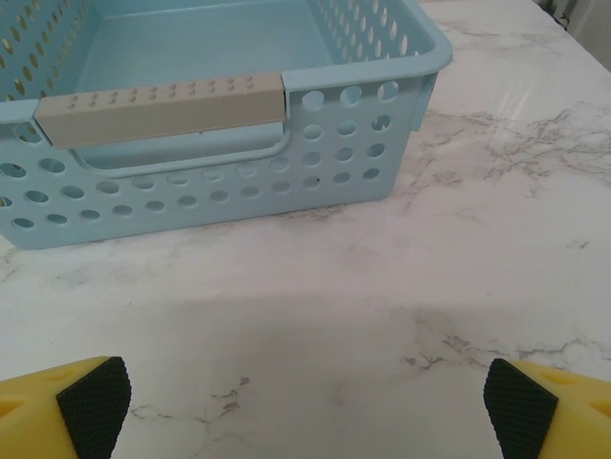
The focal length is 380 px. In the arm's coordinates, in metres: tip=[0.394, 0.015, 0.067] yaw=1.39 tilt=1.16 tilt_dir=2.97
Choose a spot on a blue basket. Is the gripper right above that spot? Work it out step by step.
Blue basket: pixel (191, 125)
Where the gripper would land: (311, 429)
Offset right in the image ≈ -0.040 m
Offset up in the image ≈ 0.079 m
Image right, in the arm's axes = (cos(yaw), sin(yaw)) = (cos(1.39), sin(1.39)) = (0.180, 0.984)
Image up, in the arm's axes = (-sin(yaw), cos(yaw)) = (-0.984, 0.180)
Move = offset right * image right + offset up * image up = -0.040 * (0.180, 0.984) + 0.079 * (-0.984, 0.180) = (-0.085, -0.025) m
Goal = tip + move = (0.394, 0.015) + (-0.085, -0.025) = (0.309, -0.010) m
Length of the move = sqrt((-0.085)^2 + (-0.025)^2) = 0.089 m
Lined up (within 0.02 m)? 0.089 >= 0.02, so no
